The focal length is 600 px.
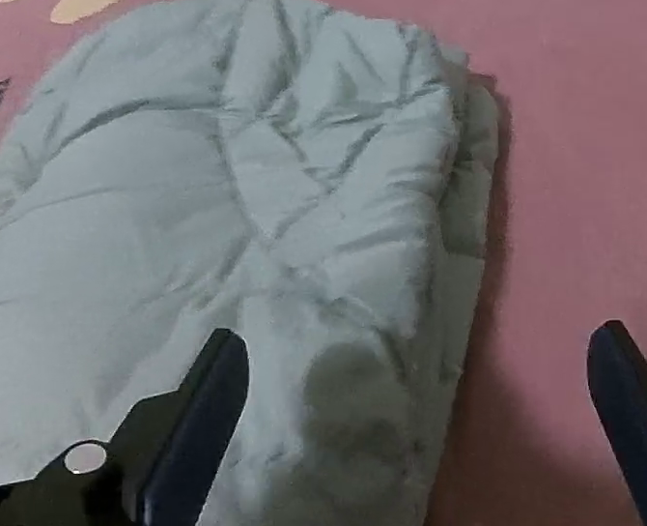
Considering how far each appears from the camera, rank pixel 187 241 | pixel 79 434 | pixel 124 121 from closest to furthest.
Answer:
1. pixel 79 434
2. pixel 187 241
3. pixel 124 121

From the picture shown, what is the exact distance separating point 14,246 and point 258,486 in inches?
5.50

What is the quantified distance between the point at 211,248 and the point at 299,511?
3.46 inches

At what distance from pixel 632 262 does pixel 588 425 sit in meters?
0.069

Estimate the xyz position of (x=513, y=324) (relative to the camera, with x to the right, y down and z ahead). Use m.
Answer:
(0.068, 0.023, 0.208)

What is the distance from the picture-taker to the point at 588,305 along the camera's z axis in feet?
0.661

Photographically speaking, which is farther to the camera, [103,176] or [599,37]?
[599,37]

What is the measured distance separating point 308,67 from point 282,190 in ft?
0.246

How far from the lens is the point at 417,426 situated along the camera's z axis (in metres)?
0.167

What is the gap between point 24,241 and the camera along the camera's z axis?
0.700 feet

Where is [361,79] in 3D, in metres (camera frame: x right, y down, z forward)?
(0.015, -0.078, 0.246)

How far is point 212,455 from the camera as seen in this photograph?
9.8 cm

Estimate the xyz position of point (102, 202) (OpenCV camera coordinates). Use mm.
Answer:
(-84, -21, 213)

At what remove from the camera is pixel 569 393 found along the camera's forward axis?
185 mm

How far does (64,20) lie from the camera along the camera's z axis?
0.536 metres

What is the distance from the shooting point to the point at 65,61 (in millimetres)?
312

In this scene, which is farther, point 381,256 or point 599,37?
point 599,37

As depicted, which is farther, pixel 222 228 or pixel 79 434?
pixel 222 228

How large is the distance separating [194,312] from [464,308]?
95mm

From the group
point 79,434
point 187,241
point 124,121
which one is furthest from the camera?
point 124,121

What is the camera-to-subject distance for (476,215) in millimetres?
234

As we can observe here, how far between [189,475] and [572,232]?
0.184 metres

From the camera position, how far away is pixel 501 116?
0.271 metres
